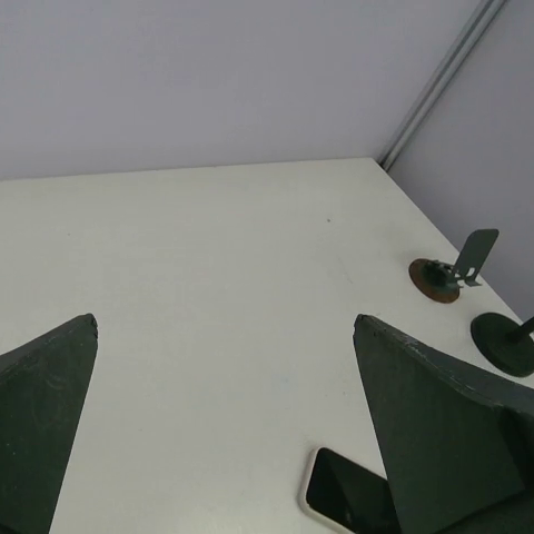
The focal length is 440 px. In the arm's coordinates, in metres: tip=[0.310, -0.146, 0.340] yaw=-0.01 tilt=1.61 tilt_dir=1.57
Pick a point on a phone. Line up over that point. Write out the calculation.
Phone: pixel (346, 497)
Going straight down, the gripper lands at: (122, 528)
Gap right in the picture ≈ 0.225 m
Gap up in the picture ≈ 0.039 m
Picture right, in the arm's axes = (cos(yaw), sin(yaw)) = (cos(-0.01), sin(-0.01)) = (1.000, -0.010)
Picture up, in the arm's axes = (-sin(yaw), cos(yaw)) = (0.010, 1.000)
Move = gap right × picture right + gap up × picture up = 0.225 × (1.000, -0.010) + 0.039 × (0.010, 1.000) = (0.225, 0.037) m
Target = tip + move = (0.310, -0.146) + (0.225, 0.037) = (0.535, -0.109) m
Length of the move = √(0.225² + 0.037²) = 0.228 m
Lined up to begin with (within 0.02 m)? 0.228 ≥ 0.02, so no
